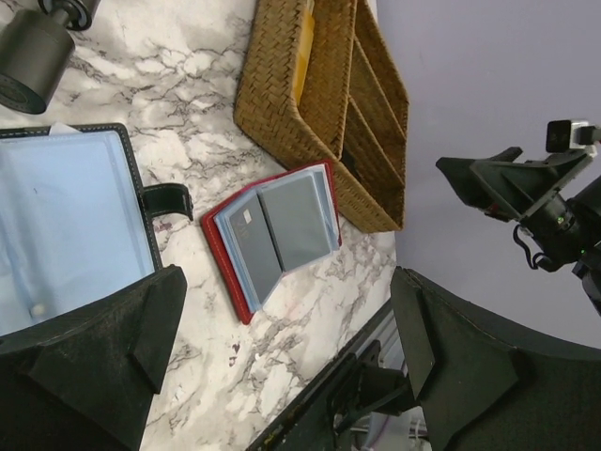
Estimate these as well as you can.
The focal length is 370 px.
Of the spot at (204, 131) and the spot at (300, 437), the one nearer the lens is the spot at (204, 131).
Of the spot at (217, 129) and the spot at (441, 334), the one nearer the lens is the spot at (441, 334).
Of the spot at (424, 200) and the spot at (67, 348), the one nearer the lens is the spot at (67, 348).
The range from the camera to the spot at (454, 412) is 9.4 cm.
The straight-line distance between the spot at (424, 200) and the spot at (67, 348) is 74.3 cm.
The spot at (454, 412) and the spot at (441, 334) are 2.0 cm apart.
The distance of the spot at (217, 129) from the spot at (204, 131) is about 1.6 cm.
